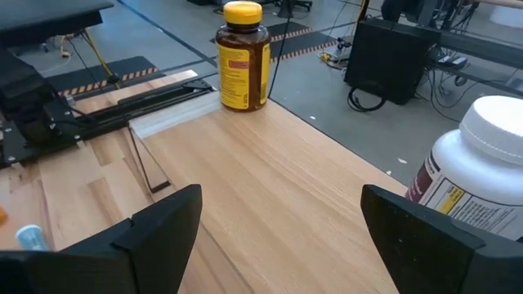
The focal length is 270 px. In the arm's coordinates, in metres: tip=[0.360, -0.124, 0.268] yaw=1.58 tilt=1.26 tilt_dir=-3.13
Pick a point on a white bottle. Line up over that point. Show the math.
White bottle: at (482, 163)
Where the gripper would land: below the image
Gap right in the image ≈ 0.130 m
Gap up in the image ≈ 0.051 m
Image right, in the arm's axes = (cos(yaw), sin(yaw)) = (cos(1.58), sin(1.58)) = (-0.009, 1.000)
Image up, in the arm's axes = (-sin(yaw), cos(yaw)) = (-1.000, -0.009)
Move = gap right · image right + gap up · image up = 0.130 · (-0.009, 1.000) + 0.051 · (-1.000, -0.009) = (-0.052, 0.130) m
Goal = tip + move = (0.360, -0.124) + (-0.052, 0.130) = (0.308, 0.006) m
Length of the move = √((-0.052)² + 0.130²) = 0.140 m
Lined up before the move (within 0.02 m)? 0.140 ≥ 0.02, so no
